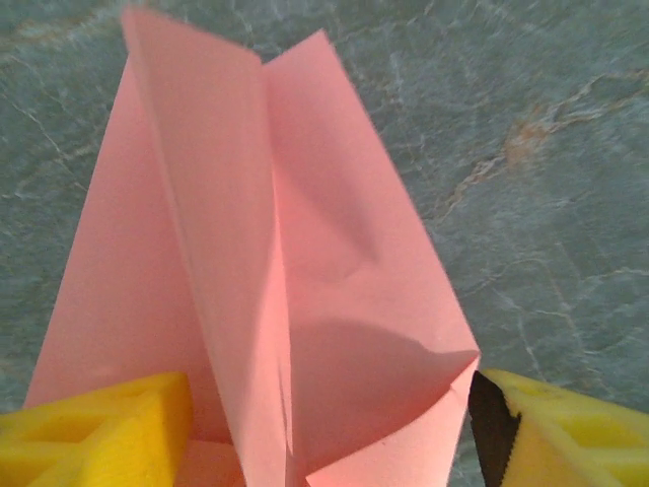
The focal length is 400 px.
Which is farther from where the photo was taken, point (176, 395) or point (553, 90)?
point (553, 90)

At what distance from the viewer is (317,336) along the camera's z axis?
11.0 centimetres

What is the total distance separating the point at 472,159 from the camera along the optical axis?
11.6 centimetres

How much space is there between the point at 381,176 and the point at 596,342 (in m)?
0.078

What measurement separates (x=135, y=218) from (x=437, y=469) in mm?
108

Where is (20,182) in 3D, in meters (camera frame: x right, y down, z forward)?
(-0.085, -0.018, 0.112)

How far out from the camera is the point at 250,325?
0.100 metres

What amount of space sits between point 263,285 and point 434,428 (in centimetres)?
6.1

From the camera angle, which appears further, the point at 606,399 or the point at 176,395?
the point at 606,399

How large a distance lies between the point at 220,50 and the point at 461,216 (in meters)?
0.084

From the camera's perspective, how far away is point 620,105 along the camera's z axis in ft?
0.391

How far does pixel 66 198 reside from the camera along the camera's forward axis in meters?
0.112

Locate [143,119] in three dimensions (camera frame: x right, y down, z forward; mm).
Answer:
(-51, -36, 114)

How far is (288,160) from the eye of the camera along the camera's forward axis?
0.114 meters

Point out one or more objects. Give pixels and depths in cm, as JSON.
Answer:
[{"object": "salmon-pink folded paper plane", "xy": [304, 244], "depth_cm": 11.2}]

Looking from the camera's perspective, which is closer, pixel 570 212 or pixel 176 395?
pixel 176 395

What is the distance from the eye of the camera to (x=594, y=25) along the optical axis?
0.395 ft

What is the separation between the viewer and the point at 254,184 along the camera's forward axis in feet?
0.352
